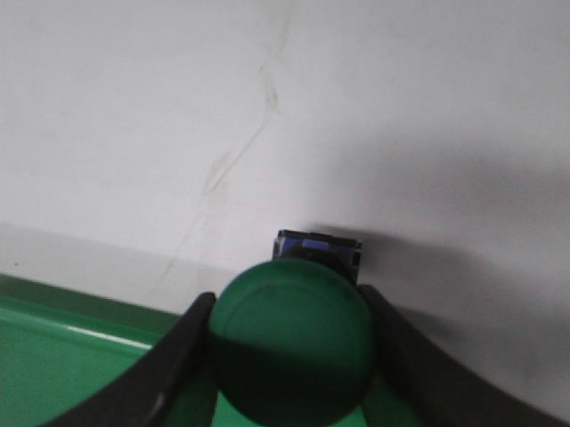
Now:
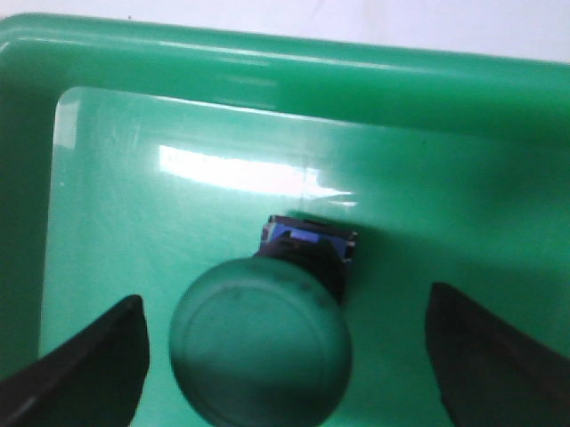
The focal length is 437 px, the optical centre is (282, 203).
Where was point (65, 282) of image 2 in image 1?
out of view
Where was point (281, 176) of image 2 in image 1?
hidden
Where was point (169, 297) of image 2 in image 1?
out of view
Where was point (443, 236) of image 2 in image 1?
out of view
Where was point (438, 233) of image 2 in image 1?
out of view
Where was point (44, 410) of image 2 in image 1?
on the gripper
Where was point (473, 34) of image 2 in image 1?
hidden
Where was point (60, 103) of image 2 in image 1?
out of view
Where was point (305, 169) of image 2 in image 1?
hidden
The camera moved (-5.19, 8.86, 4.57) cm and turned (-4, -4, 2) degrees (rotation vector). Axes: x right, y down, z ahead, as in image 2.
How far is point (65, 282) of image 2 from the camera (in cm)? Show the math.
In image 1: out of view, so can't triangulate
Depth ≈ 18.7 cm
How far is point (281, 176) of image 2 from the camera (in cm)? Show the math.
In image 1: hidden, so can't triangulate
Depth ≈ 16.6 cm
